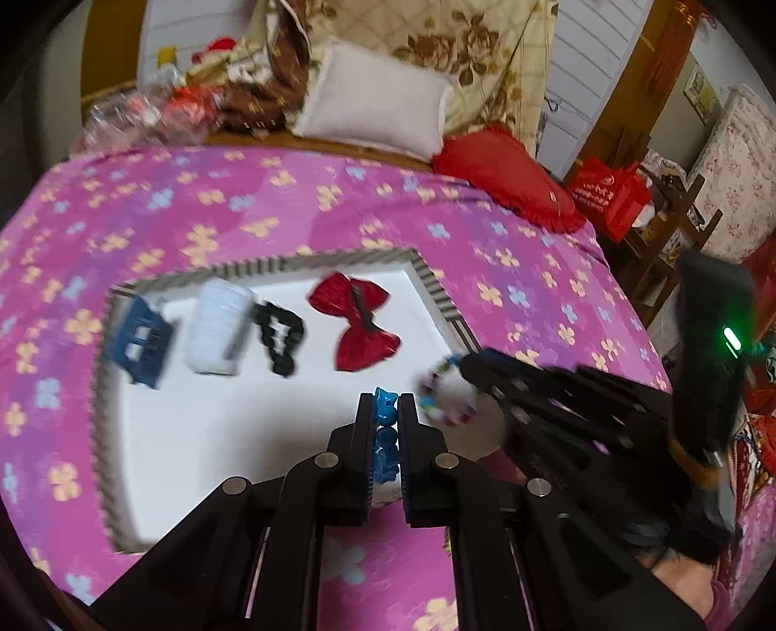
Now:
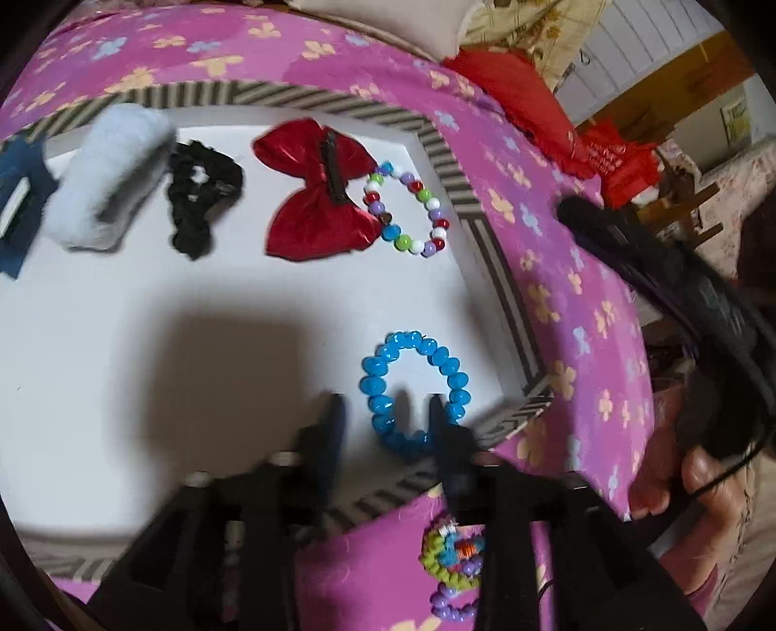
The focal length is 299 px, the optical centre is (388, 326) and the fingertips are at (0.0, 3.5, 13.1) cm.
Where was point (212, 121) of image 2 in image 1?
[272, 281]
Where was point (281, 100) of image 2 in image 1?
[315, 262]
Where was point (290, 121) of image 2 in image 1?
[326, 278]
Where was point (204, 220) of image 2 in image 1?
[287, 353]
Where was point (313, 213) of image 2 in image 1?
[357, 341]
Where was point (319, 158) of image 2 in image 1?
[352, 303]
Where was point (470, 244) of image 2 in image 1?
[457, 338]
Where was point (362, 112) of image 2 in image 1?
[369, 258]
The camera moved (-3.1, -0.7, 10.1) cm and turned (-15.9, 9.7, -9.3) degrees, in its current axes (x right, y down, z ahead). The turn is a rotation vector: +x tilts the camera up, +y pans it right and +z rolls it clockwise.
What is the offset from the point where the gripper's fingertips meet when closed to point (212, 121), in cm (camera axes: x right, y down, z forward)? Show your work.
In image 1: (272, 281)
Lens distortion: too large to triangulate
Depth ≈ 12.9 cm
Right of the camera ≈ -11.0 cm
Down from the camera ≈ -12.8 cm
Offset = (right, down, depth) − fingertips = (-11.0, -12.8, 12.9) − (0.0, 3.5, 13.1) = (-11.0, -16.3, -0.2) cm
If I closed now, would that point be between the fingertips? no
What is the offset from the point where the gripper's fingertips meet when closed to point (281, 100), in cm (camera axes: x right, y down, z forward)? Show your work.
In image 1: (315, 262)
Lens distortion: too large to triangulate
Depth ≈ 13.9 cm
Right of the camera ≈ -6.8 cm
Down from the camera ≈ -14.2 cm
Offset = (right, down, depth) − fingertips = (-6.8, -14.2, 13.9) − (0.0, 3.5, 13.1) = (-6.8, -17.7, 0.8) cm
If I closed now, would that point be between the fingertips? no
